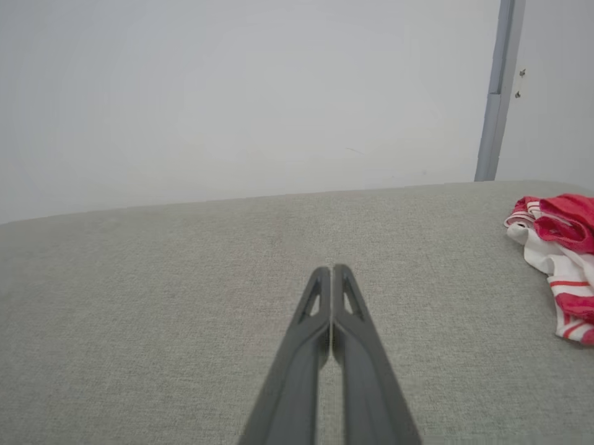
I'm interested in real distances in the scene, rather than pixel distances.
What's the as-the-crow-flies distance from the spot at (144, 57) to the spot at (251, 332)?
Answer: Just about 54.1 cm.
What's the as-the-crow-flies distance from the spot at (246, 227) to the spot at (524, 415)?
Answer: Just about 30.0 cm.
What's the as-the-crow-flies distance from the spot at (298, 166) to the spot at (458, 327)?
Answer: Just about 47.3 cm.
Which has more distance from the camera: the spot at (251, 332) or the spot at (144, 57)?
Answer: The spot at (144, 57) is further.
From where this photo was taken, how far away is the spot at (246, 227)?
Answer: Roughly 37.0 cm from the viewpoint.
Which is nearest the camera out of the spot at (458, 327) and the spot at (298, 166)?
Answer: The closer one is the spot at (458, 327).
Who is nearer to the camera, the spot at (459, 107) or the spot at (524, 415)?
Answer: Looks like the spot at (524, 415).
